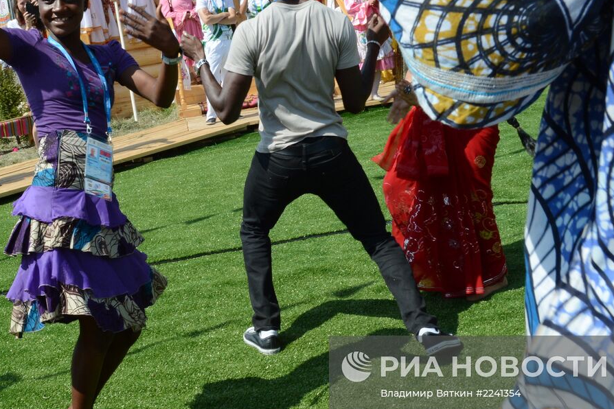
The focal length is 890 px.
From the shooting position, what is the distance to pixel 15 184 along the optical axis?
10.3 m

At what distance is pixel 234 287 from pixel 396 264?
1.68 metres

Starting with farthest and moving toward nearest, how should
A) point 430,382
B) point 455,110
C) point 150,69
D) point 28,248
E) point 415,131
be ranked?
point 150,69 > point 415,131 > point 430,382 > point 28,248 > point 455,110

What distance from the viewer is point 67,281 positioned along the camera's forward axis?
3057mm

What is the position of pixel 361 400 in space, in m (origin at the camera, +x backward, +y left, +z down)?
(-3.78, -0.23, 0.82)

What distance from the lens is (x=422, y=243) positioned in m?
4.87

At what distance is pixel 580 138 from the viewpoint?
121 centimetres

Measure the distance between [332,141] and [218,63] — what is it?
332 inches

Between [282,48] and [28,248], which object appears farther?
[282,48]

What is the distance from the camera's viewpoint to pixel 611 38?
111 cm

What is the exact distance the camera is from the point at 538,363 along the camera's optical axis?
1.24 meters

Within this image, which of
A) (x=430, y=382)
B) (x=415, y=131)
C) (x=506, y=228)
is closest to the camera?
(x=430, y=382)

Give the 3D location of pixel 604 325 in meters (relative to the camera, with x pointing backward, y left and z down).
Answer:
(-1.17, -0.39, 0.16)

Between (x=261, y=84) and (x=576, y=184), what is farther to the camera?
(x=261, y=84)

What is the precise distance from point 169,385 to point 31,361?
3.14 ft

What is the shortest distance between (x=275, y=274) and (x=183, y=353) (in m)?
1.27

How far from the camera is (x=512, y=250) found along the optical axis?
5.55 m

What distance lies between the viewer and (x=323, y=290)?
525 centimetres

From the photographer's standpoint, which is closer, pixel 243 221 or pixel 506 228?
pixel 243 221

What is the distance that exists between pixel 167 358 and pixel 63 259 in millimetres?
1574

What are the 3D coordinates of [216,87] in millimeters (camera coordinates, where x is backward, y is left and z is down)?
(-4075, 412, -535)

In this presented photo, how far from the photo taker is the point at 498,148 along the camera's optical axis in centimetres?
844

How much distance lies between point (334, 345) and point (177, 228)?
332cm
